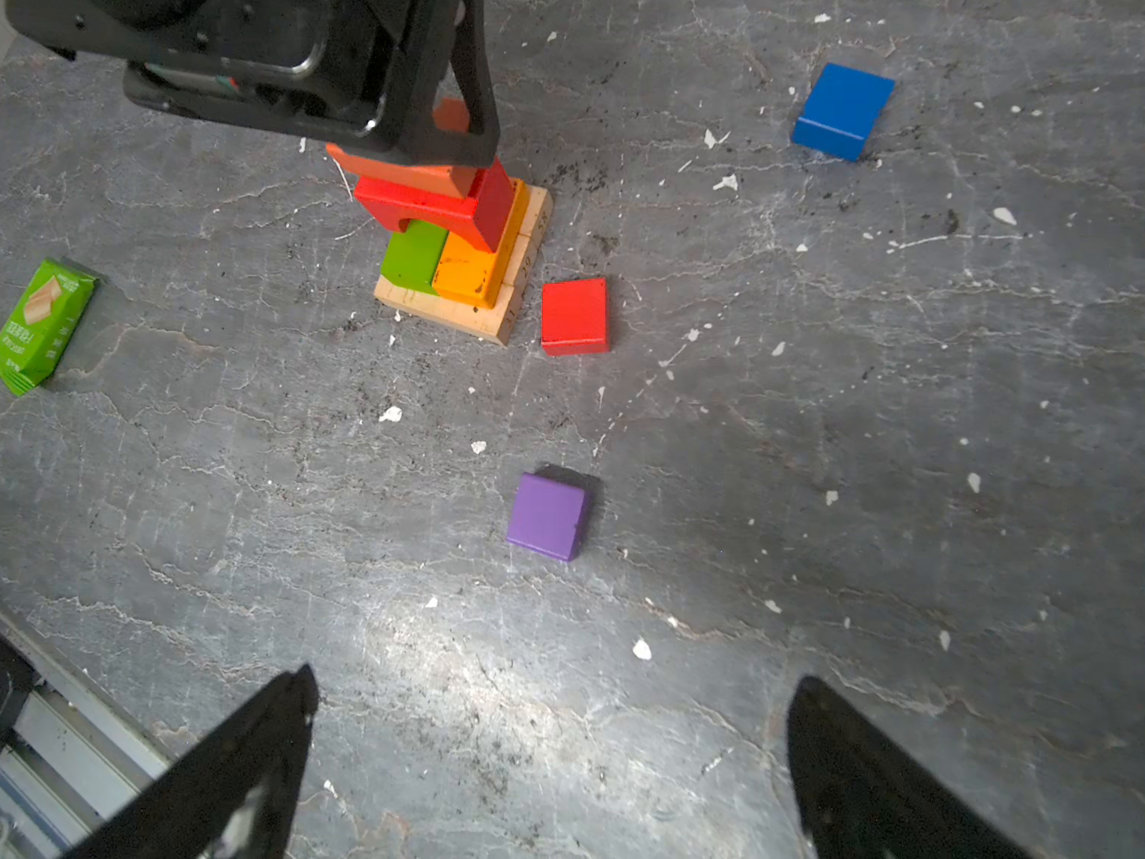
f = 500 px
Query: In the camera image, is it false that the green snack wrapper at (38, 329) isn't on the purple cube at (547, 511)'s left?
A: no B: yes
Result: B: yes
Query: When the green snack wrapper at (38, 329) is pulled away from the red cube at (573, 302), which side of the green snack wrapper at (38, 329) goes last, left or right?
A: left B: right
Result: B: right
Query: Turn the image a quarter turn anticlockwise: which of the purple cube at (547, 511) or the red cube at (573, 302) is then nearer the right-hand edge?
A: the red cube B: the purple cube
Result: B: the purple cube
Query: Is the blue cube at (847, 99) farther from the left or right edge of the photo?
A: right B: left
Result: B: left
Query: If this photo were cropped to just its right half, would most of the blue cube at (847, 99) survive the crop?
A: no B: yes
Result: B: yes
